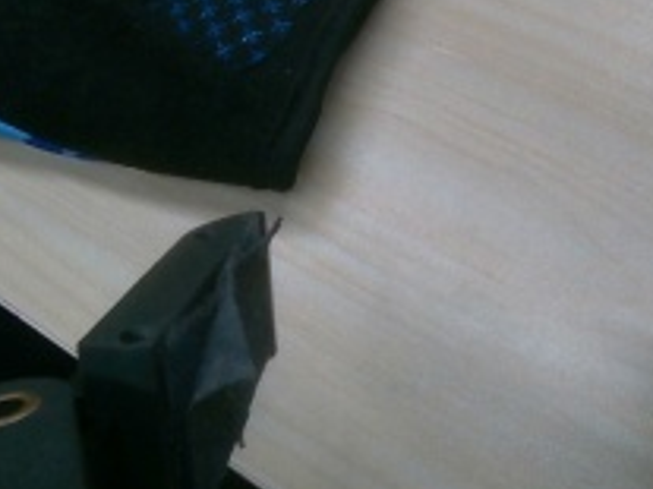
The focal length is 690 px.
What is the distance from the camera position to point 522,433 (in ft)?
0.375

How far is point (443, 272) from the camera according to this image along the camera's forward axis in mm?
130

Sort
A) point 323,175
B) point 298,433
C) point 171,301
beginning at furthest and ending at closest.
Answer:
point 323,175
point 298,433
point 171,301

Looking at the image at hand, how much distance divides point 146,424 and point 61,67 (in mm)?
116

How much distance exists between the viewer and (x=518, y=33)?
0.490ft

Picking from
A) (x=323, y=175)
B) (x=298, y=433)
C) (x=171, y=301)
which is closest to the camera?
(x=171, y=301)

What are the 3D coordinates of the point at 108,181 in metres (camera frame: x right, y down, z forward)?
(-0.046, -0.014, 0.156)

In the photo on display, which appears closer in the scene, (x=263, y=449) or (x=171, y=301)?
(x=171, y=301)

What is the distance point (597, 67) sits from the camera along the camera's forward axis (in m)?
0.141

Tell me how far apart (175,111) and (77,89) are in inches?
0.91

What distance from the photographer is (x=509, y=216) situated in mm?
132

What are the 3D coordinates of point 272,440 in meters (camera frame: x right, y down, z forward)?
(-0.009, 0.034, 0.125)

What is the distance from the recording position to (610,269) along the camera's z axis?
4.82 inches

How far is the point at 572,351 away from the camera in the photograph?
0.387 feet

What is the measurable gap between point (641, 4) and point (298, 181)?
0.289ft

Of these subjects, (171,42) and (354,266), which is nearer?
(354,266)

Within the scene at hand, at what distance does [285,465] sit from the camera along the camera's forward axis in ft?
0.400

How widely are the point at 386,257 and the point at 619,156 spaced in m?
0.052

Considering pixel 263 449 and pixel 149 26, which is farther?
pixel 149 26

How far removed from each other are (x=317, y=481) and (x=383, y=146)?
67mm

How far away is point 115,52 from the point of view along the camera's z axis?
0.160 meters

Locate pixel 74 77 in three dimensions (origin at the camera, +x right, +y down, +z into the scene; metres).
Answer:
(-0.054, -0.037, 0.159)
